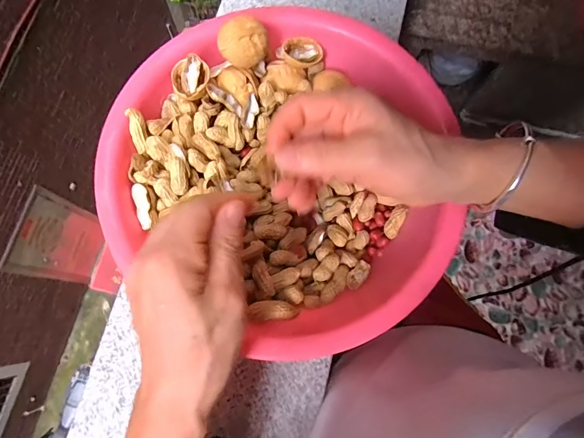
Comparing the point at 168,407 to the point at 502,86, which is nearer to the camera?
the point at 168,407

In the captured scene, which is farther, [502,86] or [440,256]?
[502,86]

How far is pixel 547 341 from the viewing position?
1289 mm

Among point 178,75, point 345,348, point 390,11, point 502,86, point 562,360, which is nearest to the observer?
point 345,348

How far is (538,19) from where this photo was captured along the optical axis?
0.656 meters

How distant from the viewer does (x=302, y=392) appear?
0.309m

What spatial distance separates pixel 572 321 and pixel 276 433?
1.410 metres

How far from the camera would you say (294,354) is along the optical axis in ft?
0.791

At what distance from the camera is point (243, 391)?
0.307 metres

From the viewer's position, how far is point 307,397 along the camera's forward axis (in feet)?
1.012

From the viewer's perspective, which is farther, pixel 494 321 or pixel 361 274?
pixel 494 321

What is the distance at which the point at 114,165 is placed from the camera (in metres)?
0.271

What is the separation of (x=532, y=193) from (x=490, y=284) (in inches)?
49.54

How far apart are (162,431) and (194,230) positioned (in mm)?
99

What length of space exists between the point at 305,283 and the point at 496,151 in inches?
6.43

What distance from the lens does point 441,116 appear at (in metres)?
0.284

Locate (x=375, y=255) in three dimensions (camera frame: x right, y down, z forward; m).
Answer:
(0.069, 0.031, 0.312)

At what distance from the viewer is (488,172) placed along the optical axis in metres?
0.221

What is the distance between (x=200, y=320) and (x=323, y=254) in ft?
0.511

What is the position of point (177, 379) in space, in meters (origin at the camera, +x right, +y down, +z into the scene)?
(-0.055, 0.077, 0.173)

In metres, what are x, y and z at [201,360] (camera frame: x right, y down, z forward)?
(-0.043, 0.067, 0.173)

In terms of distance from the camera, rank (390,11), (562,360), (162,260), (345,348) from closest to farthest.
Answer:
(162,260) → (345,348) → (390,11) → (562,360)

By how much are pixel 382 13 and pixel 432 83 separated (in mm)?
163
